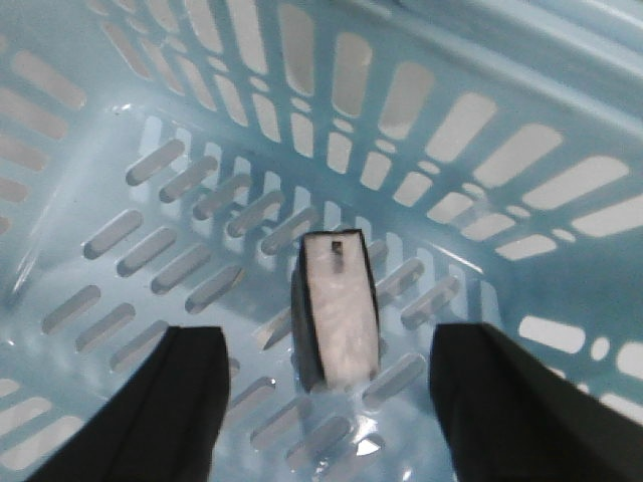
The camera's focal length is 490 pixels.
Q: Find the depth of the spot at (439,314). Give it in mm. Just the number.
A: 273
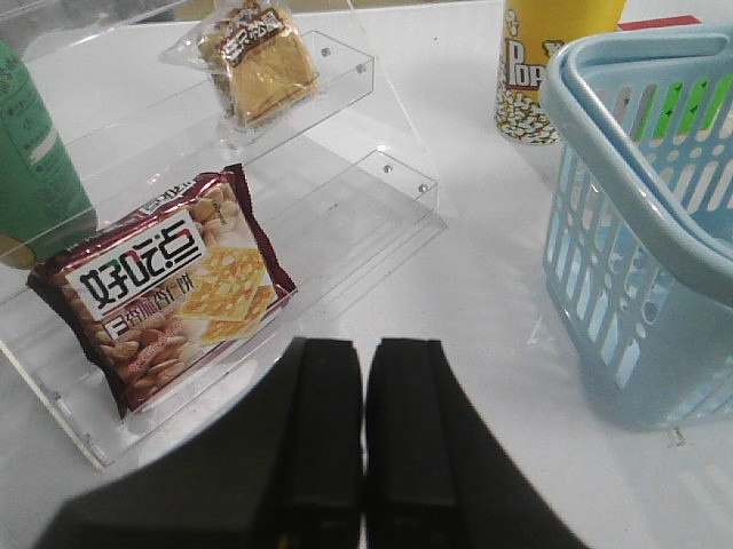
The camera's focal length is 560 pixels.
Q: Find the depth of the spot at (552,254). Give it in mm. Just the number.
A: 438
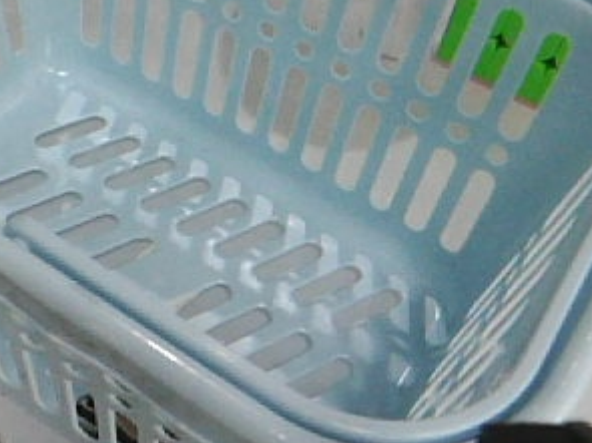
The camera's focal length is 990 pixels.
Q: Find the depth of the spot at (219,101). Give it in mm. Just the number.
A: 482
